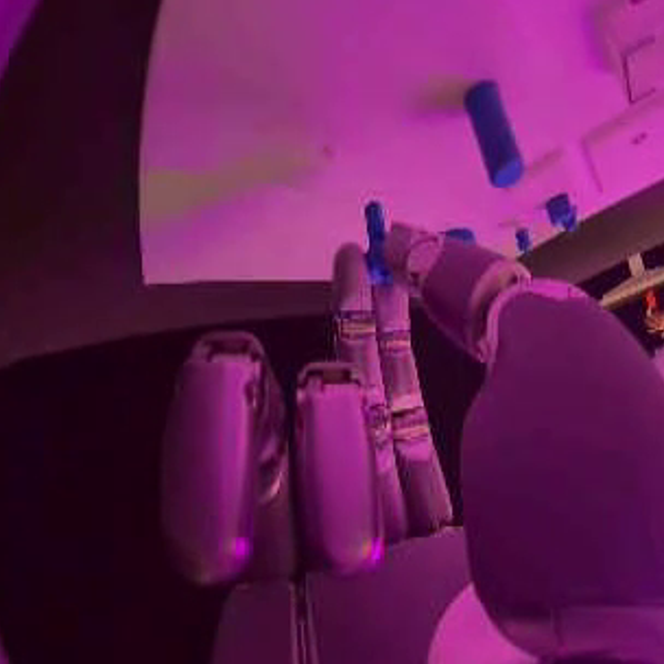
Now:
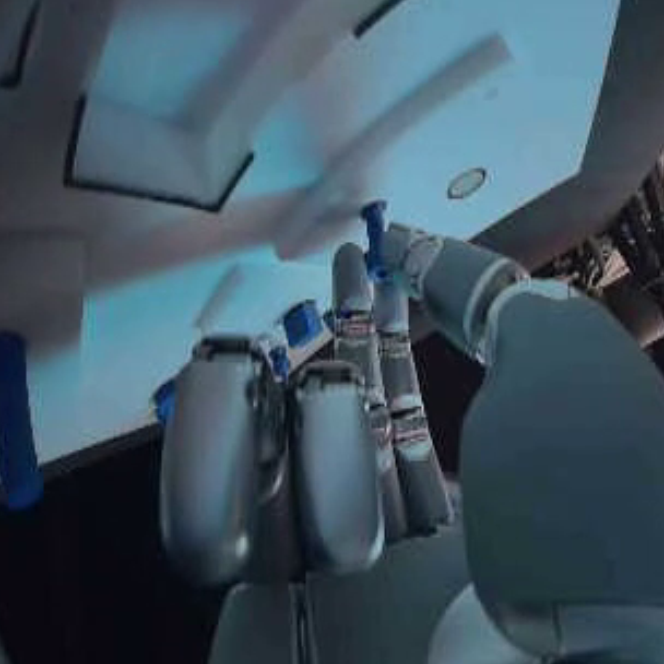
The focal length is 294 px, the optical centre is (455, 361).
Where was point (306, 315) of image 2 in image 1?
[569, 204]
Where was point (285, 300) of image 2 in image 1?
[557, 189]
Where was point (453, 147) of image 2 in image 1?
out of view
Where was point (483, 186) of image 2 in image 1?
out of view
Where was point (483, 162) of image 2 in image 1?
out of view
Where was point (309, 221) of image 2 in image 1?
[611, 135]
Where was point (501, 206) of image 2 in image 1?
out of view
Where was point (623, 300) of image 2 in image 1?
out of view
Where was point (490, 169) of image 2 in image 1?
out of view
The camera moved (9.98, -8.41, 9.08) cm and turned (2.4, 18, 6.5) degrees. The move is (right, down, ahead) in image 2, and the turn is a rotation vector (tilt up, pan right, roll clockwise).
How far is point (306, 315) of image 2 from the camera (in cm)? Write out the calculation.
Same point in image 1: (569, 204)
Lens distortion: too large to triangulate
Estimated depth: about 16.4 cm
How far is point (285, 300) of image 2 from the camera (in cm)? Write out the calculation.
Same point in image 1: (557, 189)
Lens distortion: too large to triangulate
Estimated depth: about 15.5 cm
